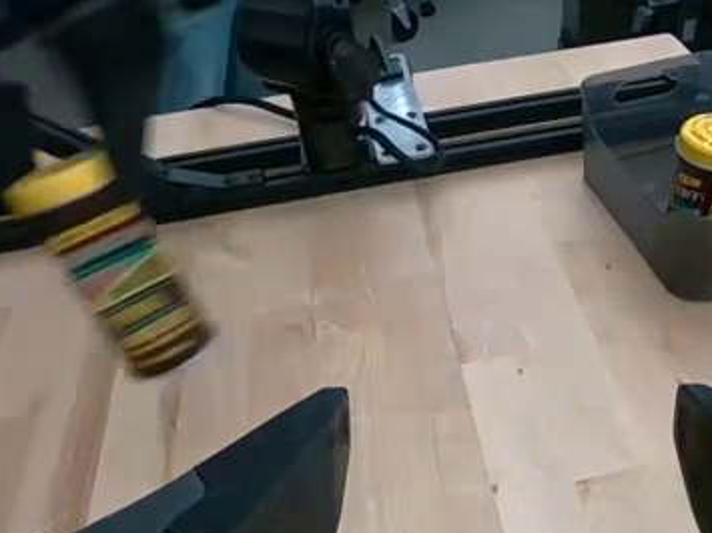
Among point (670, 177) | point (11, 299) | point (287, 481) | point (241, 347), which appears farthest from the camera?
point (11, 299)

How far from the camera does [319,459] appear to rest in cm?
8.9

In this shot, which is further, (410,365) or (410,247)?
(410,247)

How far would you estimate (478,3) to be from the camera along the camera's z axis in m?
2.81

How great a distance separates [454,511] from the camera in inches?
13.86

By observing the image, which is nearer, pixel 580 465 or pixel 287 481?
pixel 287 481

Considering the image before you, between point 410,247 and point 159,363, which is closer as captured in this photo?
point 159,363

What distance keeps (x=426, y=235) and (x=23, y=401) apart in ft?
1.02

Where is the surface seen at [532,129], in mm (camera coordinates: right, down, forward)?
(162, -125, 582)

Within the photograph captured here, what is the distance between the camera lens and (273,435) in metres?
0.09

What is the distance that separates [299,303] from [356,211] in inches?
4.31

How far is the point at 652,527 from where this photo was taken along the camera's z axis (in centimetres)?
32.2

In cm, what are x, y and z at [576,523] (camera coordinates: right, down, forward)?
(11.9, 14.0, 33.2)

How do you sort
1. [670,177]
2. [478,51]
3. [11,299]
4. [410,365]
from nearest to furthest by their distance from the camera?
1. [410,365]
2. [670,177]
3. [11,299]
4. [478,51]

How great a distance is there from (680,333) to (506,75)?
37.5cm

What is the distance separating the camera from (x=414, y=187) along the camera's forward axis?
0.57 meters

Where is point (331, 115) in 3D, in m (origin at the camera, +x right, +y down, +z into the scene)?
(-0.017, -0.123, 0.542)

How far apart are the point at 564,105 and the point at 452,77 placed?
0.14 metres

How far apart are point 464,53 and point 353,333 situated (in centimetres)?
224.6

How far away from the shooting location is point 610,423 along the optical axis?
37.1 cm

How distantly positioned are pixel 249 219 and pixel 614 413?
0.34 metres

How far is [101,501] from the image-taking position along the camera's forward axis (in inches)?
15.81

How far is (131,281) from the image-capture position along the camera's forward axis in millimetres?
322
